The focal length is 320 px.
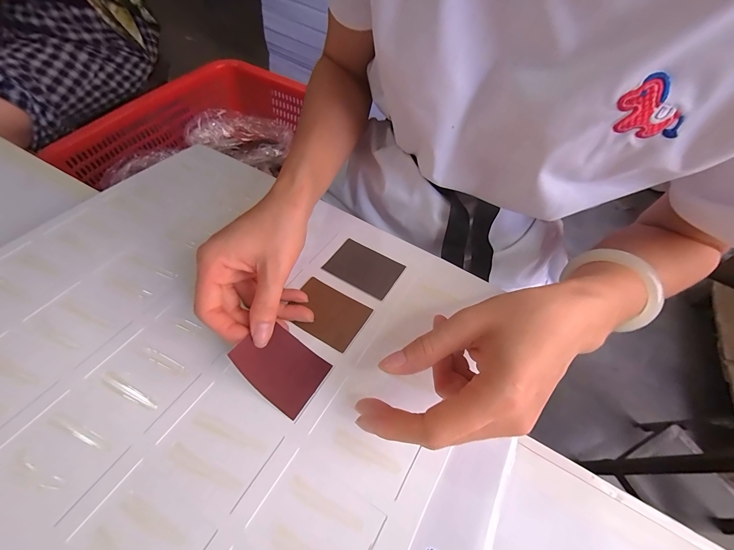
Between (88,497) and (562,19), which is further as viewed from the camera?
(88,497)

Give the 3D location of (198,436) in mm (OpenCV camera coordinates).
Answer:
(-116, 111, 221)

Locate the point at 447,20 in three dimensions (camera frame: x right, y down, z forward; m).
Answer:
(0.049, -0.154, 0.194)

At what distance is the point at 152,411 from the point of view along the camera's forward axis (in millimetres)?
228

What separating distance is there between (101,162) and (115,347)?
0.495 meters

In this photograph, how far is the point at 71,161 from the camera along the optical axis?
53.3 cm

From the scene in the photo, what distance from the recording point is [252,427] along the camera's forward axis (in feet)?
0.734

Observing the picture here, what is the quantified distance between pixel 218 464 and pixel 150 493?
42 mm

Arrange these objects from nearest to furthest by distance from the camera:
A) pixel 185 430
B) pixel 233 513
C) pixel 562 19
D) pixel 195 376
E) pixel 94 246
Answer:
pixel 562 19 → pixel 233 513 → pixel 185 430 → pixel 195 376 → pixel 94 246

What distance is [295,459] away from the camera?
0.706 feet

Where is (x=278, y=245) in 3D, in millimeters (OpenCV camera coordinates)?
(-65, -22, 236)

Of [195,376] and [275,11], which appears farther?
[275,11]

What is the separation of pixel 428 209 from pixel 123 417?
30.8 cm

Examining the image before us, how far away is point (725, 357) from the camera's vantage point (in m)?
1.076

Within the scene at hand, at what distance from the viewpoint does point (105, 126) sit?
555 mm

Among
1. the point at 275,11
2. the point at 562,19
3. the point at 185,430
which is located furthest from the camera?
the point at 275,11

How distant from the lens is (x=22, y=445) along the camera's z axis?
212mm

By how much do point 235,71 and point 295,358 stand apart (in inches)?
28.49

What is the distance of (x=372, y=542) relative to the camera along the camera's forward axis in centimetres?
19.3

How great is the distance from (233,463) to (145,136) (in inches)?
26.07

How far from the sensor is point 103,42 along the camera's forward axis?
27.24 inches

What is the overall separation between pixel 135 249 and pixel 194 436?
194 mm

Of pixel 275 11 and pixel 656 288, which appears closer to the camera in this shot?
pixel 656 288
